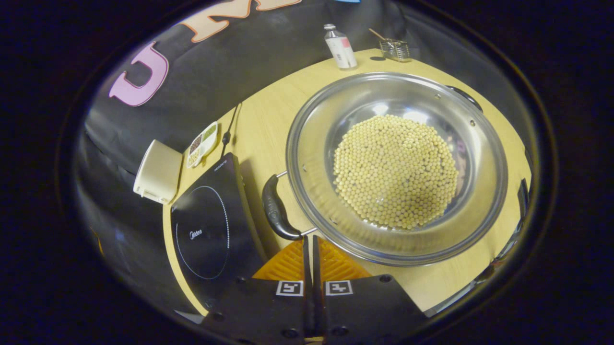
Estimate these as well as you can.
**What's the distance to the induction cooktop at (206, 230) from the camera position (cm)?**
Somewhere near 20.1cm.

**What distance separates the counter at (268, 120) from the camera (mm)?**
343mm, roughly.

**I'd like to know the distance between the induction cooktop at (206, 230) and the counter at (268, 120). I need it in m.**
Around 0.303m, point to point.

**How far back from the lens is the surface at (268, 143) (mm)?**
Approximately 303mm.

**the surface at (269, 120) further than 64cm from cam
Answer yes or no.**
no

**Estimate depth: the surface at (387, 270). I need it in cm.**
I'd say 14.3cm.

